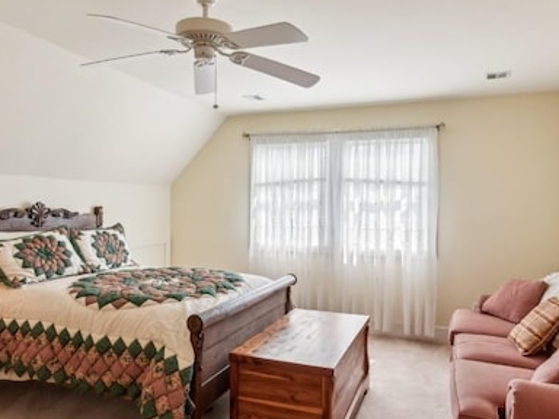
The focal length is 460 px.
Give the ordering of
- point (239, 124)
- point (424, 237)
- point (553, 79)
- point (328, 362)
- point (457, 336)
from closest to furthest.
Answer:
point (328, 362), point (457, 336), point (553, 79), point (424, 237), point (239, 124)

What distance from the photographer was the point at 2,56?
9.91 feet

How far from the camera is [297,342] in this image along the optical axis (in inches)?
114

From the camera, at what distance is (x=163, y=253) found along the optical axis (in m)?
5.98

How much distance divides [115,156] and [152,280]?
5.98 ft

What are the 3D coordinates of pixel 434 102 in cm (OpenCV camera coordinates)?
(165, -114, 483)

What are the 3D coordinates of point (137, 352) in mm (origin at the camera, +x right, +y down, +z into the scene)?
(-832, 838, 2697)

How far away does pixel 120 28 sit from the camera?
2.90 meters

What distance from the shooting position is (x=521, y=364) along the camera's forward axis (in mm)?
2793

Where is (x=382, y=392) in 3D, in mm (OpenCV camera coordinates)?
(788, 1400, 3527)

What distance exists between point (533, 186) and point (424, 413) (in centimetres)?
259

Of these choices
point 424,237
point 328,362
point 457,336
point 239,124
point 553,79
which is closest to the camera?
point 328,362

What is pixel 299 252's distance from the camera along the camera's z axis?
209 inches

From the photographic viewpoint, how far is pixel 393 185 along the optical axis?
4.90 m

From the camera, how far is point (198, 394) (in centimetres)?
259

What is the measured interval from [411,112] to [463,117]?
533mm

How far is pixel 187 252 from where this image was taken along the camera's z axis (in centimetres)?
602

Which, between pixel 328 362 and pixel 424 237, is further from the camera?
pixel 424 237

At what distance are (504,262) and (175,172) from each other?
399cm

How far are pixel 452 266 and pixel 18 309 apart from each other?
3.95m

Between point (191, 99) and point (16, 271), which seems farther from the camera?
point (191, 99)

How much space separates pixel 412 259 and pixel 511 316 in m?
1.36

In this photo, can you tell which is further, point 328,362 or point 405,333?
point 405,333
